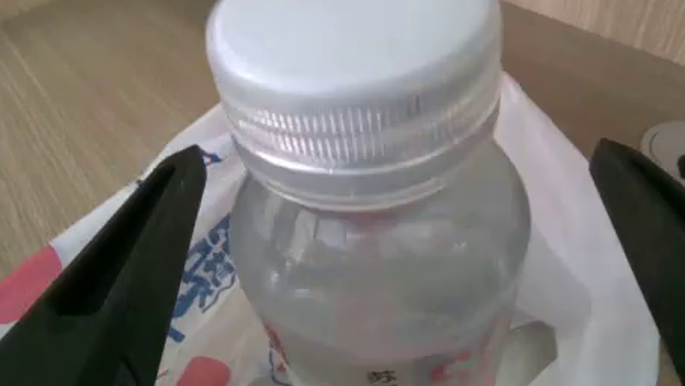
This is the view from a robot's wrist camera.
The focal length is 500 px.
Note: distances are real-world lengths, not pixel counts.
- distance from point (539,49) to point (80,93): 397 millimetres.
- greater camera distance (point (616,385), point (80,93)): Point (80,93).
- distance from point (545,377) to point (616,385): 36 millimetres.
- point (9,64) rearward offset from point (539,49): 63 millimetres.
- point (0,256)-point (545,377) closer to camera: Point (545,377).
